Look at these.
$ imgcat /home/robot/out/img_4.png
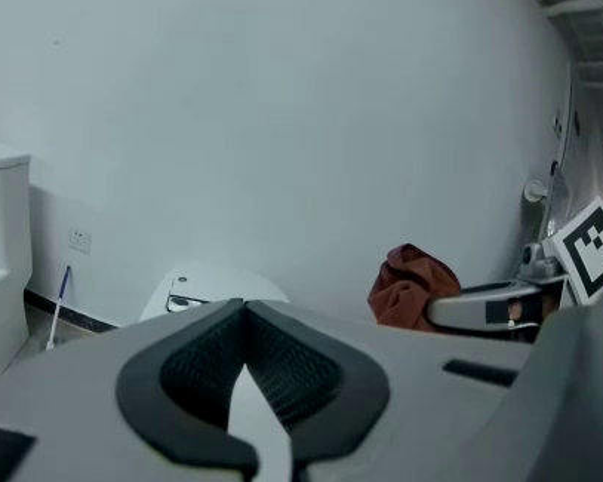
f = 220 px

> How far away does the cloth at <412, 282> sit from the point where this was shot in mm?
219 millimetres
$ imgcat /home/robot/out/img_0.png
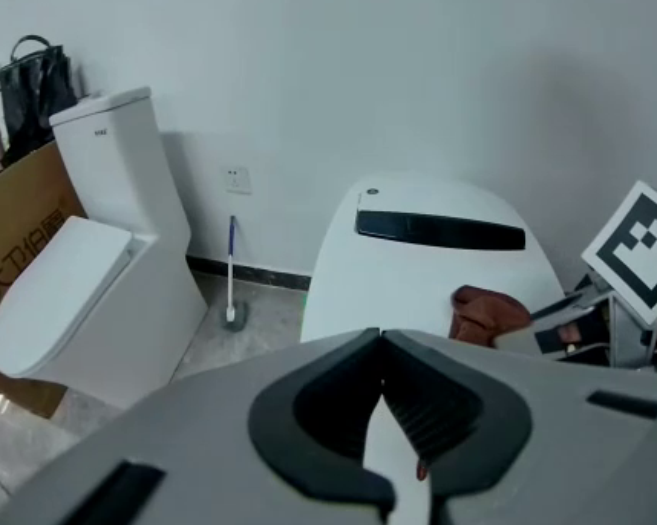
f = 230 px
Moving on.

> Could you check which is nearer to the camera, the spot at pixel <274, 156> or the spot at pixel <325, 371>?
the spot at pixel <325, 371>
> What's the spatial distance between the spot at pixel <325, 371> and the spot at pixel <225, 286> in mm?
935 millimetres
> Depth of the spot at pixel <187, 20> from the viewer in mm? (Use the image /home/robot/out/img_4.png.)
352 millimetres
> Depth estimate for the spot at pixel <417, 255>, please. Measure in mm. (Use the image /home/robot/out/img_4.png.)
237 millimetres
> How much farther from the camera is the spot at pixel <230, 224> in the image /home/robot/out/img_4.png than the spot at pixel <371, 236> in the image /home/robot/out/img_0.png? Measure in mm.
289 millimetres
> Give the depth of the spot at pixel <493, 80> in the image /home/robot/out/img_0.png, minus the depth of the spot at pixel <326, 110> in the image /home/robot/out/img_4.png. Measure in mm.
-285 millimetres
